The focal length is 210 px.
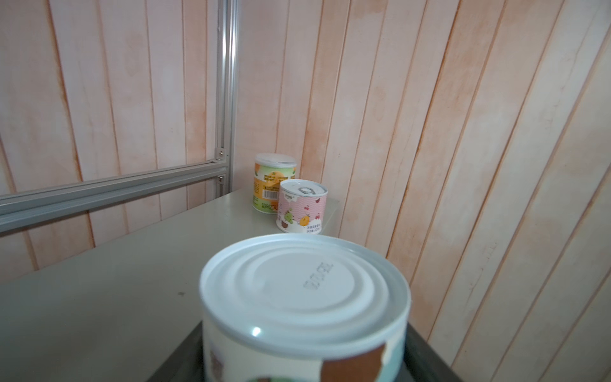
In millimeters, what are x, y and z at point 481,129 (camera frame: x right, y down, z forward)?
(335, -116, 392)

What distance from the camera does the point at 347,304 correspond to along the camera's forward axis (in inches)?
2.67

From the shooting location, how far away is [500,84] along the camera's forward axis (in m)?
0.369

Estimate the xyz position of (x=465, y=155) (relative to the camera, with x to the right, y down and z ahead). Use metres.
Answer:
(0.320, -0.075, 0.410)

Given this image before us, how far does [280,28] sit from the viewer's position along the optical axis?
1.533ft

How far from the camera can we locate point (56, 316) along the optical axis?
0.159 meters

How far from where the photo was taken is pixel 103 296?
7.12 inches

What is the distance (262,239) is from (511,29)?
1.699 ft

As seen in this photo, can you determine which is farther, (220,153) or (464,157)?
(220,153)

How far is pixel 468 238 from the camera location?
0.441m

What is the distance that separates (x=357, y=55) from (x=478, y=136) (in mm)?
272

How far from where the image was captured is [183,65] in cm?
42.7

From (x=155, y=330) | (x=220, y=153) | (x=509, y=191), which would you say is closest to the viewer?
(x=155, y=330)

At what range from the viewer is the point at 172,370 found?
0.063 metres

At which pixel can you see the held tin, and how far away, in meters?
[304,298], 0.070 meters

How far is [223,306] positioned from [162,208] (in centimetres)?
48.2

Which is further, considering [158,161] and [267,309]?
[158,161]

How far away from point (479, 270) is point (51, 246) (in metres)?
0.752
